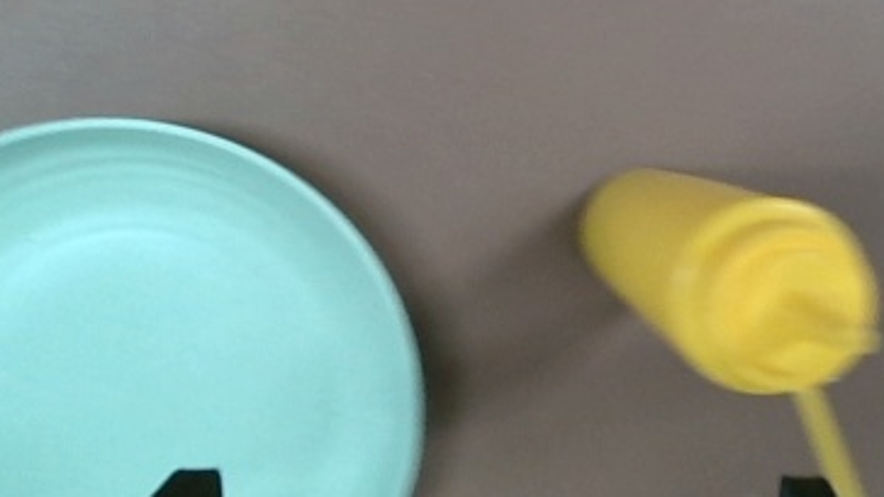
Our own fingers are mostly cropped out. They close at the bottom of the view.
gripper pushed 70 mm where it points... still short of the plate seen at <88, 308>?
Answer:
Yes.
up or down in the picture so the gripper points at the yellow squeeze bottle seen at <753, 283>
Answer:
Up.
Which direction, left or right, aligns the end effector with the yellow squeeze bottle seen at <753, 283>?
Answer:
Right.
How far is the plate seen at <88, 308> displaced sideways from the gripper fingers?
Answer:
154 mm left.
